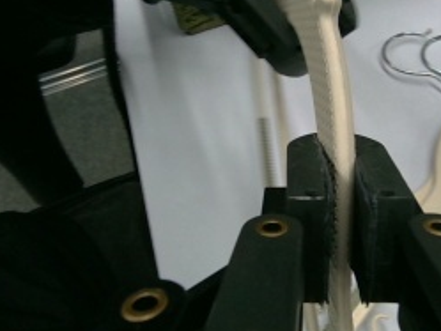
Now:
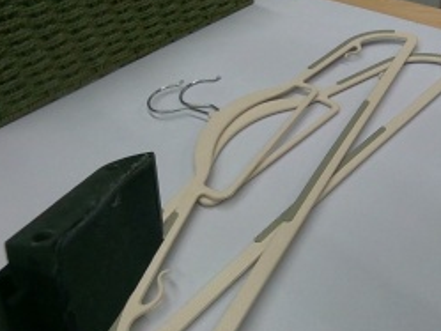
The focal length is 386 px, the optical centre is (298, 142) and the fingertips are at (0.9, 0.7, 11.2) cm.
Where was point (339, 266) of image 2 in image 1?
out of view
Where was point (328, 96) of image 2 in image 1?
out of view
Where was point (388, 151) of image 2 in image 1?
out of view
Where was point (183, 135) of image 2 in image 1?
[420, 112]
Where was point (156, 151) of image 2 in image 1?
[386, 128]
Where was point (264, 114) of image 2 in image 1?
out of view
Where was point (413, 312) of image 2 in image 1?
out of view
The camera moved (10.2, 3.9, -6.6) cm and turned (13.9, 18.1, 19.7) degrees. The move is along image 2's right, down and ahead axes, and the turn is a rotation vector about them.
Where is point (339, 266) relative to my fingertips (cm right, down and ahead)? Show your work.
Match in image 1: out of view, so can't triangulate
Depth ≈ 23.9 cm
Right of the camera = (x - centre x) * depth / focal length = (339 - 298) * 23.9 / 386 = 2.5 cm
Down from the camera = (y - centre y) * depth / focal length = (266 - 142) * 23.9 / 386 = 7.7 cm
Offset = (right, down, depth) - fingertips = (2.5, 7.7, 23.9) - (0.9, 0.7, 11.2) = (1.6, 7.0, 12.7) cm
If I closed now, would that point be between the fingertips? no
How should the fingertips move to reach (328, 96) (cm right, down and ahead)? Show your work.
Match in image 1: out of view, so can't triangulate
Depth ≈ 37.0 cm
Right of the camera = (x - centre x) * depth / focal length = (328 - 298) * 37.0 / 386 = 2.9 cm
Down from the camera = (y - centre y) * depth / focal length = (96 - 142) * 37.0 / 386 = -4.4 cm
Offset = (right, down, depth) - fingertips = (2.9, -4.4, 37.0) - (0.9, 0.7, 11.2) = (2.0, -5.1, 25.8) cm
If I closed now, would that point be between the fingertips? no
